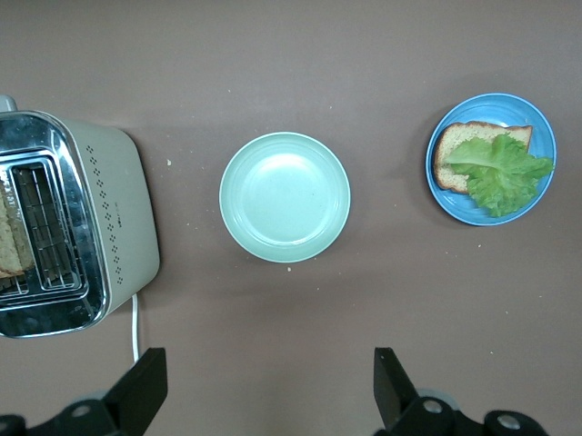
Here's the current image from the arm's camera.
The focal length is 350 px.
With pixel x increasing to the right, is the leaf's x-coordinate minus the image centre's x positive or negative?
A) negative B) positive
B)
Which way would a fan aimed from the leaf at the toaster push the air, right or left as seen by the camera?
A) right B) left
B)
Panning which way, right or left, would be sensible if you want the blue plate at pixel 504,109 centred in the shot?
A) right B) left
A)
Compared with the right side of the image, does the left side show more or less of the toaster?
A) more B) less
A)
